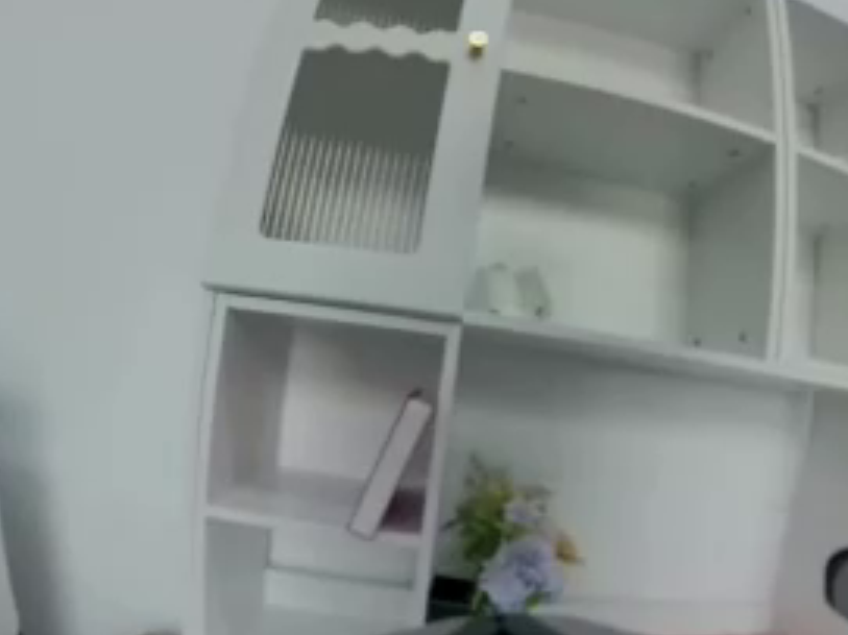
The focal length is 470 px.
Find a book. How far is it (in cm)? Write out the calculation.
Location: (417, 411)
Edges: (358, 536), (424, 394)
Apparent size = √((424 − 358)² + (536 − 394)²) = 157 px
Physical size ≈ 16.6 cm
Distance = focal length × physical size ÷ apparent size = 470 × 16.6 ÷ 157 = 49.7 cm
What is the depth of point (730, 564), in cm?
79.8
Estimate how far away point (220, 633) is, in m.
0.558
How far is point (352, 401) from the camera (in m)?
0.742
